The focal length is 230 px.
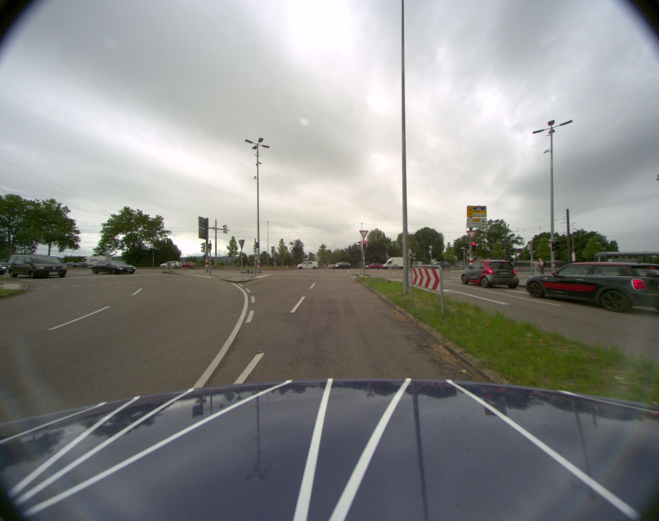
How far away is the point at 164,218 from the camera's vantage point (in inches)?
2378

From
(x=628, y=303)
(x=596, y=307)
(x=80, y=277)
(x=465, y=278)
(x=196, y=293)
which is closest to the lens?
(x=628, y=303)

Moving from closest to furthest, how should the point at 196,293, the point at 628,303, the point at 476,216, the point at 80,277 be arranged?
the point at 628,303, the point at 196,293, the point at 476,216, the point at 80,277

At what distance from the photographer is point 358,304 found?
27.7 feet

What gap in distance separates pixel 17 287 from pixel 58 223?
61450mm

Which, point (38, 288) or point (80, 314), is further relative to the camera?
point (38, 288)

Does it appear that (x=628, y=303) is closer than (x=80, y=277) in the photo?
Yes

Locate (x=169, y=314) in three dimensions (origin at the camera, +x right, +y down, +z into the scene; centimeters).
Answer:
(-534, 169, 768)

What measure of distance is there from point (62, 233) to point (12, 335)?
7305cm

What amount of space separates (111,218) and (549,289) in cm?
7775

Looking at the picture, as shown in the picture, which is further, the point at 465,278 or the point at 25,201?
the point at 25,201

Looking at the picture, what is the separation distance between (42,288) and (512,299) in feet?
86.0

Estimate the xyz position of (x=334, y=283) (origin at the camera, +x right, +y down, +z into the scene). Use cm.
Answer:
(29, 144, 1614)

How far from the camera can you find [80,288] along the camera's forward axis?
47.3ft

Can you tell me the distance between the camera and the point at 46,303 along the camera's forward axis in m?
9.74

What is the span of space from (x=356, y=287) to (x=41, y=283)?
23.0m

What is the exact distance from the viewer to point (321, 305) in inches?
337

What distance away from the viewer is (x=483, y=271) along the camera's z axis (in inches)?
495

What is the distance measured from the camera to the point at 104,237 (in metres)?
52.7

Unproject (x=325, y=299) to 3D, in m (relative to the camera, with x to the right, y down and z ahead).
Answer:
(-0.22, 1.53, 9.74)

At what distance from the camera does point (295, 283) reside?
16602mm

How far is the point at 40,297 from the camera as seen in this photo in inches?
448

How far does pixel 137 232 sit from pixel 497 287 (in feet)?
253
